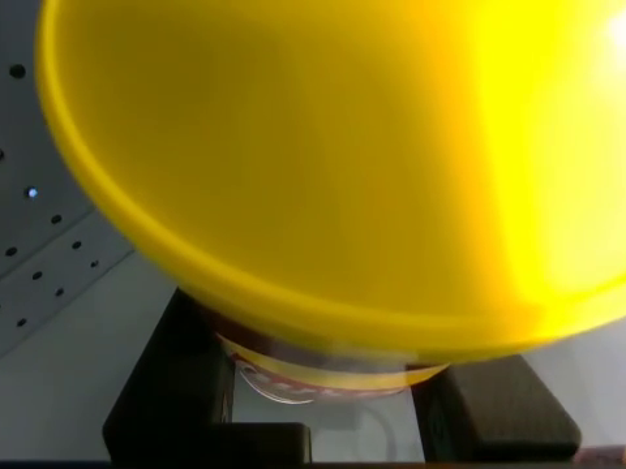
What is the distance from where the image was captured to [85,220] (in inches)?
9.12

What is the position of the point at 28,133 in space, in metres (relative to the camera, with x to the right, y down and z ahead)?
(-0.130, -0.046, 0.185)

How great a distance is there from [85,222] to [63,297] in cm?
5.2

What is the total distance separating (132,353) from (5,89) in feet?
0.486

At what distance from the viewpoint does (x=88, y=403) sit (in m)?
0.221

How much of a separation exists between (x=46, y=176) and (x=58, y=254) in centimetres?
5.0

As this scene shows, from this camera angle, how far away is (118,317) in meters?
0.247

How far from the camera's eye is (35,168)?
0.643ft

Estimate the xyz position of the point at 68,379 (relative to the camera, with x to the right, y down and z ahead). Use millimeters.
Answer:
(-138, 82, 228)

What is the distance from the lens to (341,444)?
0.701 feet

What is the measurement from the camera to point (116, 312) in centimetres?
24.9

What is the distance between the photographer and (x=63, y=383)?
0.743ft

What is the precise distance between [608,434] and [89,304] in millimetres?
291

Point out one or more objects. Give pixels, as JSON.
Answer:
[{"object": "yellow lid", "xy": [389, 155]}]

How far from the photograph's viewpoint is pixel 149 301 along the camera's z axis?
0.827 feet
